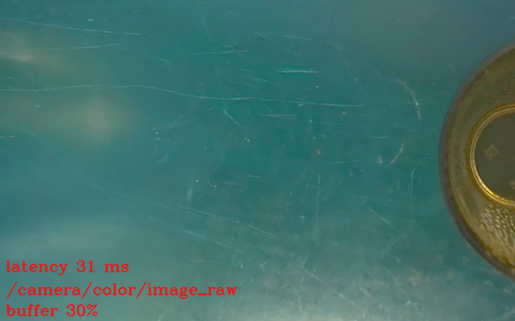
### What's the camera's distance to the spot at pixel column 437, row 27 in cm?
18.4 centimeters.

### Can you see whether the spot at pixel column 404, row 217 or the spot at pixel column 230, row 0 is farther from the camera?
The spot at pixel column 230, row 0.

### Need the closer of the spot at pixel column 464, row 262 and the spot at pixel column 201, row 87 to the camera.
The spot at pixel column 464, row 262.

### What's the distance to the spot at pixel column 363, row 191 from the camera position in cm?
20.1 centimeters.

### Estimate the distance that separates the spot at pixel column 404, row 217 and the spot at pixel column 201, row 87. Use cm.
13.0 centimeters.

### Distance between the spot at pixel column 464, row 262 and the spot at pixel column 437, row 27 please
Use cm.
11.1 centimeters.

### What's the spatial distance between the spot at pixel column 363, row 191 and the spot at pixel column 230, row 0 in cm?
12.3 centimeters.

